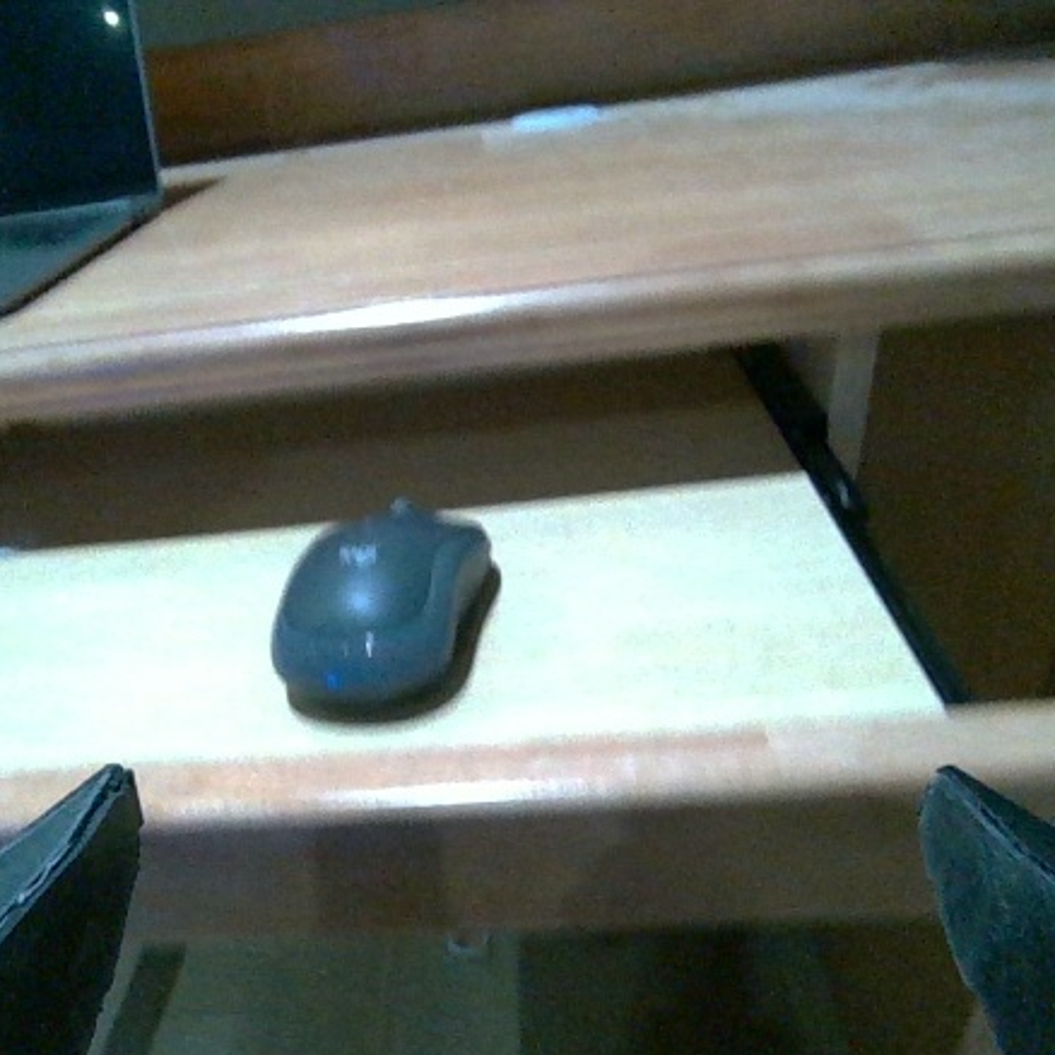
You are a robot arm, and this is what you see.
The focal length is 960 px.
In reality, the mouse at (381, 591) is 0.054 m wide.
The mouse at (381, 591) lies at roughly 0.265 m from the camera.
